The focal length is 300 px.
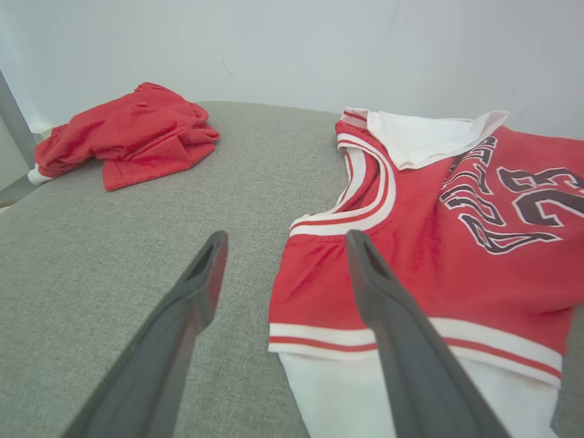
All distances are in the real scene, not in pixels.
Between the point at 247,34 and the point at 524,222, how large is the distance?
23.14 inches

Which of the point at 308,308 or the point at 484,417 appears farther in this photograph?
the point at 308,308

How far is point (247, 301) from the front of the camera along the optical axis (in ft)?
0.626

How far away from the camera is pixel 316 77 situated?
613mm

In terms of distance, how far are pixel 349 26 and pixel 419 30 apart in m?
0.124

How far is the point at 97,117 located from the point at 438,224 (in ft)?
1.132

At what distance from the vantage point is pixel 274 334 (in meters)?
0.168

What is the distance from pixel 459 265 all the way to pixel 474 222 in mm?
43

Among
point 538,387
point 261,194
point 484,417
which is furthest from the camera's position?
point 261,194

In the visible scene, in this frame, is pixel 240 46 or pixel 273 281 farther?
pixel 240 46

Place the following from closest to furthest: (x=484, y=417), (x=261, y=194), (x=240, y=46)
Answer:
(x=484, y=417) → (x=261, y=194) → (x=240, y=46)

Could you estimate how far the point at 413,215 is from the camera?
228 millimetres

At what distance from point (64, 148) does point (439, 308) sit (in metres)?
0.369

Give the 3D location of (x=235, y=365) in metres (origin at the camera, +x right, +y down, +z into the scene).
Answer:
(-0.033, 0.085, 0.165)

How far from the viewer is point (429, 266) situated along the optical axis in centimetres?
19.8

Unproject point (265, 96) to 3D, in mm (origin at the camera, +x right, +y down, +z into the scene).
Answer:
(-58, -270, 656)

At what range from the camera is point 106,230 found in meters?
0.237

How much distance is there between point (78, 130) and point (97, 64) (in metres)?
0.550

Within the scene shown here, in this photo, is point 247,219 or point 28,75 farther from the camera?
point 28,75

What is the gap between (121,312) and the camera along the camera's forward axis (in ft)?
0.605

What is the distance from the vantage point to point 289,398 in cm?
15.5

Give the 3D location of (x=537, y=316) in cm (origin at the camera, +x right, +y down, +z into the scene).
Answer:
(14.2, 5.6, 16.6)

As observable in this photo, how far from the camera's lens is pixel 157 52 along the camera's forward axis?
65.3 centimetres
